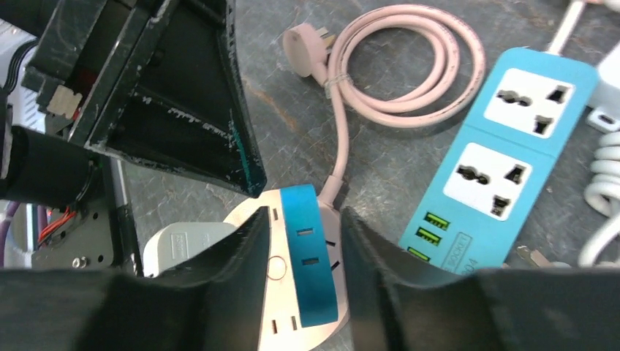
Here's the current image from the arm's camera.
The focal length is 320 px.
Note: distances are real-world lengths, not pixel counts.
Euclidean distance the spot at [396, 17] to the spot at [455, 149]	12 centimeters.
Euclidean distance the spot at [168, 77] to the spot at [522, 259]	20 centimeters.
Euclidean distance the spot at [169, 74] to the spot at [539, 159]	18 centimeters.
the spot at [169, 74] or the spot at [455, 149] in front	The spot at [169, 74].
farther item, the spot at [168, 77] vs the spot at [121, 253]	The spot at [121, 253].
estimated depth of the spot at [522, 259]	18 centimeters.
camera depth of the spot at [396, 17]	23 centimeters.
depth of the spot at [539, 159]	16 centimeters.
